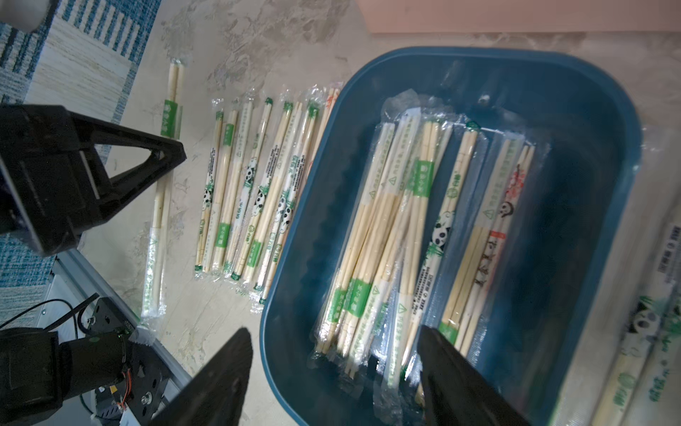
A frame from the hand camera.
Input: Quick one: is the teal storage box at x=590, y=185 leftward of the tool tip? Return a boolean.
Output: False
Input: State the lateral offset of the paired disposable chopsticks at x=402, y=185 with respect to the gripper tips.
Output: Right by 2.1 inches.
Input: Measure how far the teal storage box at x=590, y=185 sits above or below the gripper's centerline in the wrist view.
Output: Up by 1.7 inches.
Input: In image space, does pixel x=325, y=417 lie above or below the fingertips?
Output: Below.
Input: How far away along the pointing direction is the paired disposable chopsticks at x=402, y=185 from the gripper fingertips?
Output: 5.1 inches.
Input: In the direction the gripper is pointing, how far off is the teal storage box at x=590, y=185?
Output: 2.2 inches.
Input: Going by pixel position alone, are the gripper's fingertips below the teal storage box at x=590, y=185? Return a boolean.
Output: True.
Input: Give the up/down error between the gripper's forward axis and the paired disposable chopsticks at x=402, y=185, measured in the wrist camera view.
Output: Up by 0.6 inches.
